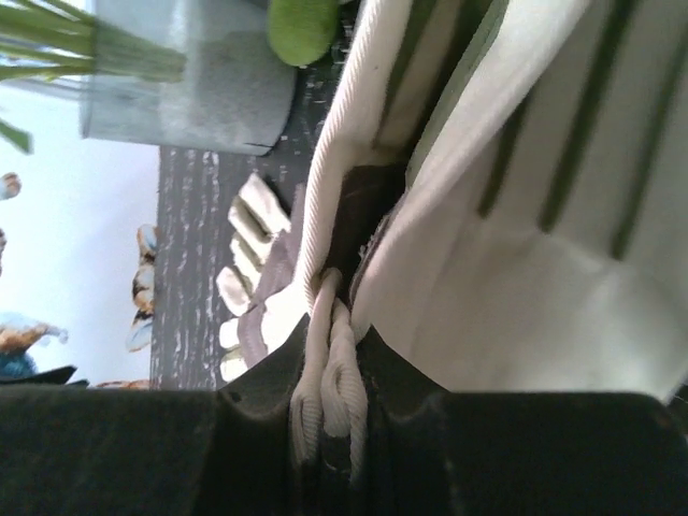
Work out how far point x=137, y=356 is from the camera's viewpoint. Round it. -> Looks like 98 centimeters.
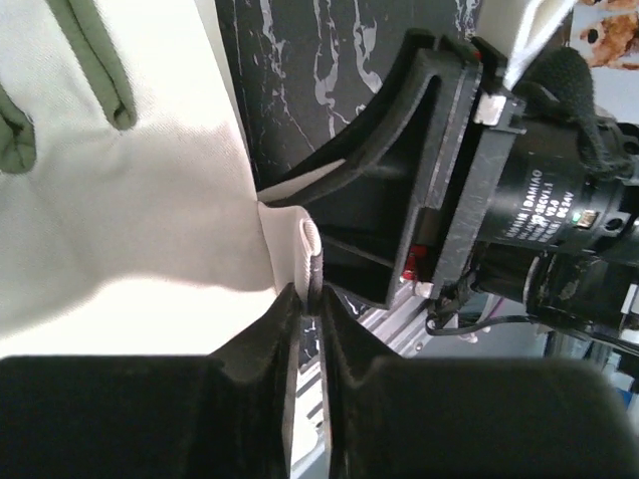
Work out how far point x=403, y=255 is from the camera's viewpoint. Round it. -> Looks like 15 centimeters.
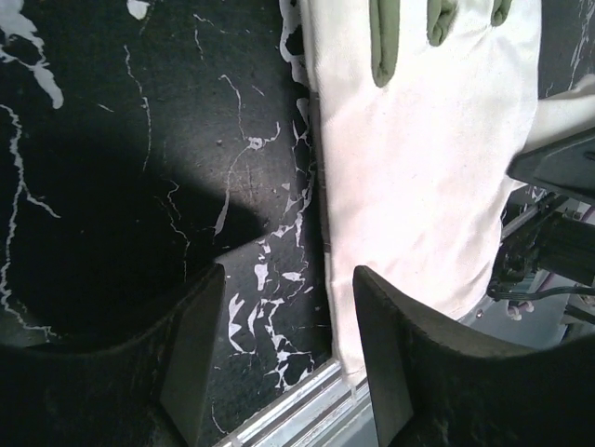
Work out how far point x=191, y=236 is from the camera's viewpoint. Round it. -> Looks like 14 centimeters.
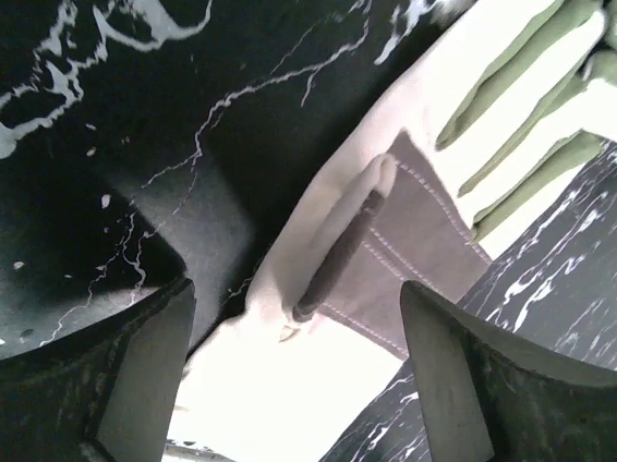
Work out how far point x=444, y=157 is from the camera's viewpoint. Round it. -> Looks like 18 centimeters.
